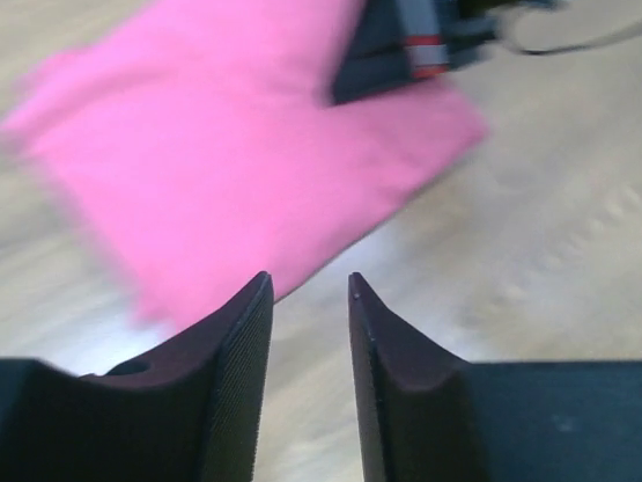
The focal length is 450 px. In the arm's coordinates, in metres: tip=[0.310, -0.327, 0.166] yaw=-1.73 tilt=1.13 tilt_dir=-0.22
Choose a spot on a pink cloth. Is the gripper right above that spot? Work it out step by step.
Pink cloth: pixel (189, 134)
Spot straight below the gripper: (289, 307)
Error right in the image ≈ -0.068 m
Error up in the image ≈ 0.111 m
Image right, in the arm's axes = (cos(yaw), sin(yaw)) = (cos(-1.73), sin(-1.73)) = (-0.159, -0.987)
Image up, in the arm's axes = (-sin(yaw), cos(yaw)) = (0.987, -0.159)
Move = error right × image right + error up × image up = -0.068 × (-0.159, -0.987) + 0.111 × (0.987, -0.159) = (0.120, 0.049) m
New position = tip + move = (0.310, -0.327) + (0.120, 0.049) = (0.430, -0.278) m
Length of the move = √(0.120² + 0.049²) = 0.130 m
Lined up (within 0.02 m)? 0.130 ≥ 0.02, so no
